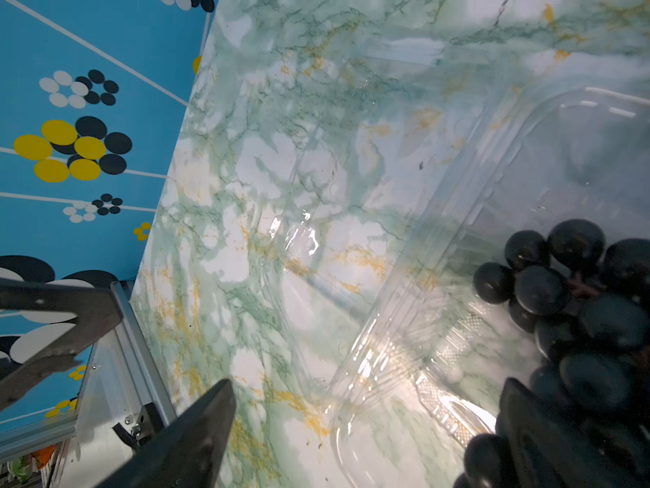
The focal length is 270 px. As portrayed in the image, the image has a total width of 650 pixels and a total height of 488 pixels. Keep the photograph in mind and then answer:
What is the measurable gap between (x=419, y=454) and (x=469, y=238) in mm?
121

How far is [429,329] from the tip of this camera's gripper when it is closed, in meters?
0.076

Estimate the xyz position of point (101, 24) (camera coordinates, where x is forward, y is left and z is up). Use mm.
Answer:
(332, 243, 226)

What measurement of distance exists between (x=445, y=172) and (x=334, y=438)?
18.3 centimetres

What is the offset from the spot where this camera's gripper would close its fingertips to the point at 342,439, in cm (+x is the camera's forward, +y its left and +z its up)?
(9.5, 0.0, -7.7)

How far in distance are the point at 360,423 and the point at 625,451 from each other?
13.9cm

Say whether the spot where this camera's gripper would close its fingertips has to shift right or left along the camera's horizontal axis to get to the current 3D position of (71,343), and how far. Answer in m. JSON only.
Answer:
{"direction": "left", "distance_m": 0.123}

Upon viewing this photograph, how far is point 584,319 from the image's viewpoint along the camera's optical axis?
0.277 feet

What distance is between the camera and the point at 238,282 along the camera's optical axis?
0.893ft

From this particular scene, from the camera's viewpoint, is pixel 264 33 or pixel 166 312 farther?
pixel 166 312

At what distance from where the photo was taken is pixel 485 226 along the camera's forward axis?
0.447ft

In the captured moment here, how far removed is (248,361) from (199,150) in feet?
0.745

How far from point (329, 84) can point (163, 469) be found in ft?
0.724

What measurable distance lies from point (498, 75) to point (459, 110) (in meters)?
0.024

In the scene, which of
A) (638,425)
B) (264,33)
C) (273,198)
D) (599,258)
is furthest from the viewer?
(264,33)

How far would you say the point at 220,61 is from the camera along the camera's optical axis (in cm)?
31.5

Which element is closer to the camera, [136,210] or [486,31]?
[486,31]

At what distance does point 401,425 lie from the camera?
0.533 ft

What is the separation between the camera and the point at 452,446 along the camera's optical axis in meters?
0.143

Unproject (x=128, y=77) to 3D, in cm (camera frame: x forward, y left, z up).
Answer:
(36.9, 24.0, 19.3)

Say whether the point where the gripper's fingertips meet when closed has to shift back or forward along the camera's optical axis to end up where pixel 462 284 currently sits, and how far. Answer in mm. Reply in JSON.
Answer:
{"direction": "forward", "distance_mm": 47}

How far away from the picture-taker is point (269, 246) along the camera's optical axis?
24.6 centimetres

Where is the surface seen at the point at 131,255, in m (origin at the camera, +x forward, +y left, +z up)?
(0.495, 0.314, -0.016)

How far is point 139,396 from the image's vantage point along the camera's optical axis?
397 millimetres

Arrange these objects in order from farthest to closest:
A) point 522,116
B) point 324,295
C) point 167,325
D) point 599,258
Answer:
point 167,325, point 324,295, point 522,116, point 599,258

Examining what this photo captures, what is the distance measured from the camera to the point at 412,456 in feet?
0.516
